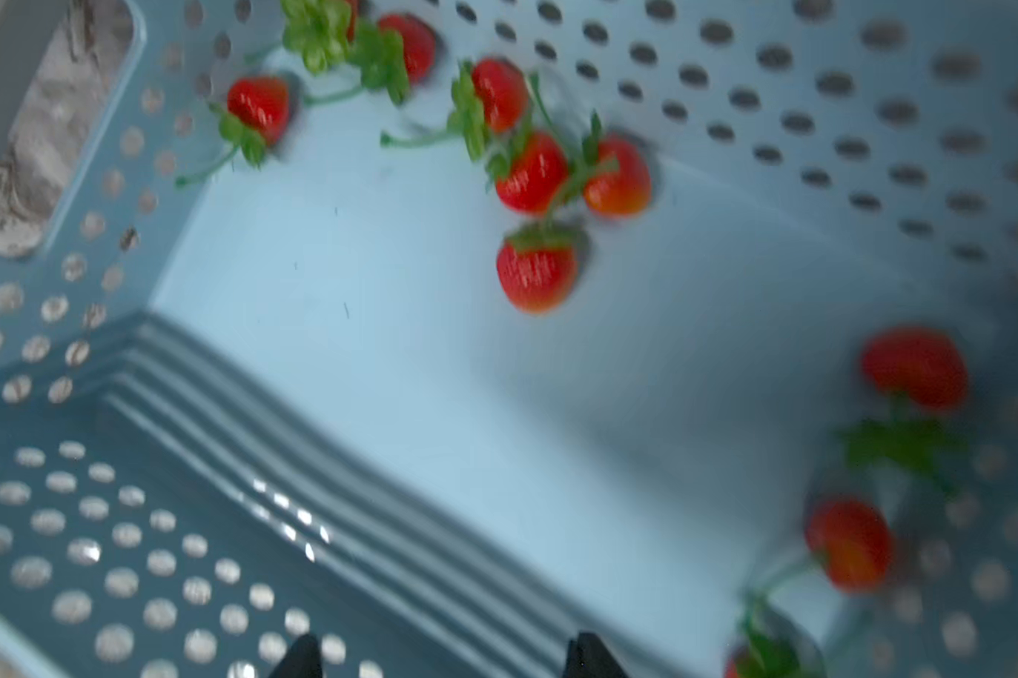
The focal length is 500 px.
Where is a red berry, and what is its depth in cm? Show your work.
Position in the image: (259, 99)
Edge pixels: (245, 124), (281, 80)
Size in pixels = √((281 − 245)² + (124 − 80)²) = 57 px
Physical size ≈ 2.1 cm
Depth = focal length × physical size / size in pixels = 500 × 2.1 / 57 = 18.4 cm
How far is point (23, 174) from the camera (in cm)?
21.6
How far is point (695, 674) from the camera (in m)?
0.169
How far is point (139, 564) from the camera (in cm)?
15.0
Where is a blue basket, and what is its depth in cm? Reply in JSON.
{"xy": [200, 436], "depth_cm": 19.9}
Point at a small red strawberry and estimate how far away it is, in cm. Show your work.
Position in the image: (526, 189)
Edge pixels: (501, 200), (560, 148)
Size in pixels = √((560 − 501)² + (200 − 148)²) = 79 px
Physical size ≈ 2.5 cm
Depth = focal length × physical size / size in pixels = 500 × 2.5 / 79 = 15.8 cm
